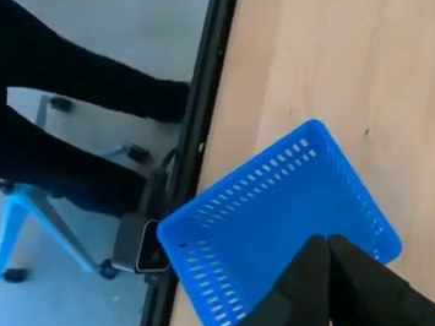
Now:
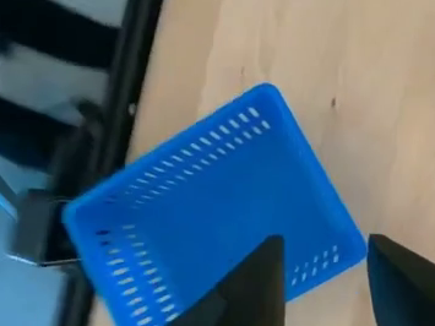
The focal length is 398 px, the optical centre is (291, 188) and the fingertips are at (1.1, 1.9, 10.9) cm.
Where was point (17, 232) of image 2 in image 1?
[114, 248]
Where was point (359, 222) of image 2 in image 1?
[395, 226]
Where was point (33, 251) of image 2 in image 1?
[132, 261]
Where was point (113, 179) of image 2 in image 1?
[195, 201]
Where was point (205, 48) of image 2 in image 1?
[259, 95]
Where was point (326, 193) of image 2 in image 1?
[367, 204]
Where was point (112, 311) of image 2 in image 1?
[197, 307]
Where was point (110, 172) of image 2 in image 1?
[186, 198]
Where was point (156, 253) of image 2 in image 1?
[226, 262]
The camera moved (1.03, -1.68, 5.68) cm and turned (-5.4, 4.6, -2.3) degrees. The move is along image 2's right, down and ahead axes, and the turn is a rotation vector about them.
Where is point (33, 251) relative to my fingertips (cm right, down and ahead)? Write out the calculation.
In image 1: (132, 261)
Lens distortion: small
Without the rotation = (132, 261) rotated by (5.4, -4.6, 2.3) degrees = (94, 218)
Disparity in x = 94 − 33 = 61 px
Pixels from centre = 94 − 291 = -197 px
Depth = (focal length × move right − pixels from centre × move ahead) ÷ disparity = (398 × 1.03 − (-197) × 5.68) ÷ 61 = (409.94 − (-1118.96)) ÷ 61 = 1528.9 ÷ 61 = 25.1 cm
Right of the camera ≈ -16.5 cm
Down from the camera ≈ 4.0 cm
From the fingertips = (right, down, depth) − fingertips = (-16.5, 4.0, 25.1) − (1.1, 1.9, 10.9) = (-17.6, 2.1, 14.2) cm
Would the fingertips close on that exact spot? no
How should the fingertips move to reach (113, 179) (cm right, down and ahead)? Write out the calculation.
In image 1: (195, 201)
Lens distortion: small
Without the rotation = (195, 201) rotated by (5.4, -4.6, 2.3) degrees = (161, 159)
Disparity in x = 161 − 113 = 48 px
Pixels from centre = 161 − 291 = -130 px
Depth = (focal length × move right − pixels from centre × move ahead) ÷ disparity = (398 × 1.03 − (-130) × 5.68) ÷ 48 = (409.94 − (-738.4)) ÷ 48 = 1148.34 ÷ 48 = 23.9 cm
Right of the camera = (x − centre x) × depth ÷ focal length = (113 − 291) × 23.9 ÷ 398 = -10.7 cm
Down from the camera = (y − centre y) × depth ÷ focal length = (179 − 188) × 23.9 ÷ 398 = -0.5 cm
From the fingertips = (right, down, depth) − fingertips = (-10.7, -0.5, 23.9) − (1.1, 1.9, 10.9) = (-11.8, -2.4, 13.0) cm
Would the fingertips close on that exact spot? no
